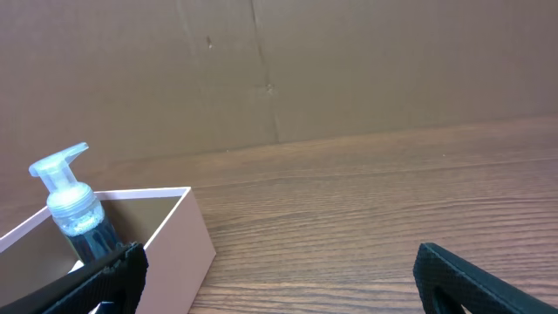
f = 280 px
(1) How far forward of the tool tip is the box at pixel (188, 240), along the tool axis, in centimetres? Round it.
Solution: Roughly 17 centimetres.
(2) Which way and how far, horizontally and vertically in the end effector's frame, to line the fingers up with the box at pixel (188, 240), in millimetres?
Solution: Left: 95 millimetres / down: 138 millimetres.
